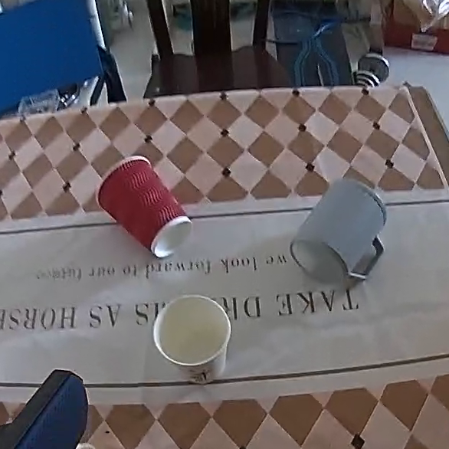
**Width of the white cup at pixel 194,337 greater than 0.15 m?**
no

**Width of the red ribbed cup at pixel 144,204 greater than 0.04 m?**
yes

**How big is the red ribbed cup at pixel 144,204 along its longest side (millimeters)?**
approximately 128 mm

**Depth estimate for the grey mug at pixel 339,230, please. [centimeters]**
approximately 53.3 cm

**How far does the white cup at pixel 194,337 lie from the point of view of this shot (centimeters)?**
approximately 47.1 cm

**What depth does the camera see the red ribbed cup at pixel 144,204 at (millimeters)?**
approximately 557 mm

